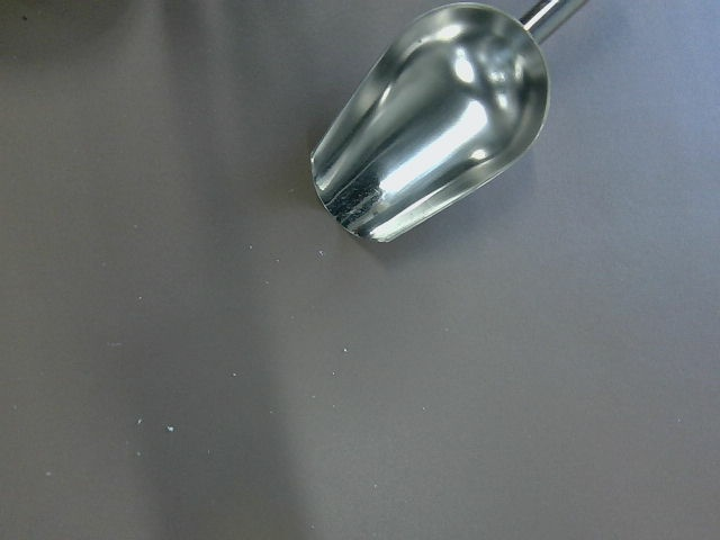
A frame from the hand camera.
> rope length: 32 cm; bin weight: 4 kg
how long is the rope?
32 cm
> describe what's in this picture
a shiny metal scoop rests near the top of a plain grey surface dotted with tiny pale specks, with its handle running out of the frame.
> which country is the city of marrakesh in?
morocco
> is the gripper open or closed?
can't tell, no gripper is clearly visible
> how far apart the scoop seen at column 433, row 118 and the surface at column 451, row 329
12.9 cm
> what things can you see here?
a shiny metal scoop and some tiny pale specks on a grey surface.
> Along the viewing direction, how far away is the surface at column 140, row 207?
32.3 cm
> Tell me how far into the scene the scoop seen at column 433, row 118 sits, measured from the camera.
30.4 cm
